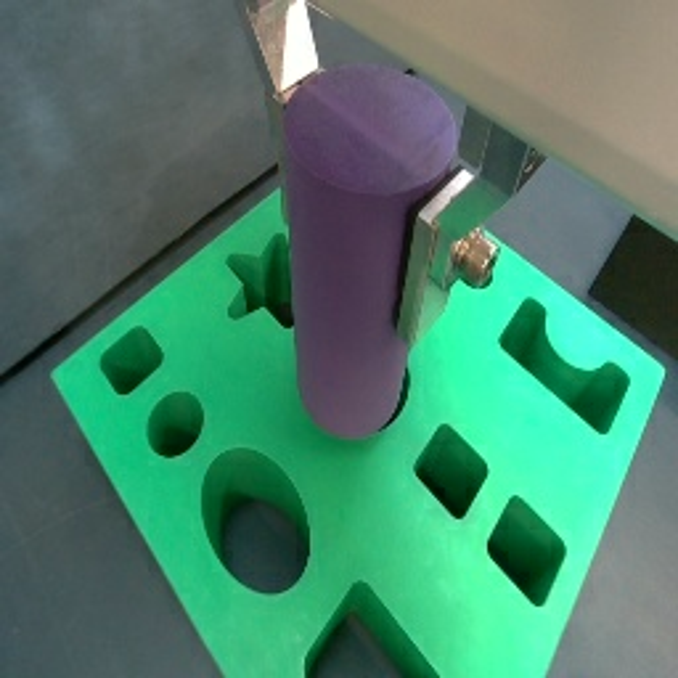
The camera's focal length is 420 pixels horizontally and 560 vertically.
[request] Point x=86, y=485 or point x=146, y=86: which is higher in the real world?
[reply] Point x=146, y=86 is higher.
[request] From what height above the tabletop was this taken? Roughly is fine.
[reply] It's 23 cm up.
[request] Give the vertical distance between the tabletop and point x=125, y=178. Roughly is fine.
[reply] Its height is 4 cm.
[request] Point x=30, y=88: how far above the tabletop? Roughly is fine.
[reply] It's 9 cm up.
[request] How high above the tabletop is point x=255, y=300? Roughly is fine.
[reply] Its height is 2 cm.
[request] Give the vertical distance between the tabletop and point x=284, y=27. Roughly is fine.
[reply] It's 17 cm up.
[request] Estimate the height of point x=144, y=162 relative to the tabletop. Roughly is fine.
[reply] Its height is 4 cm.
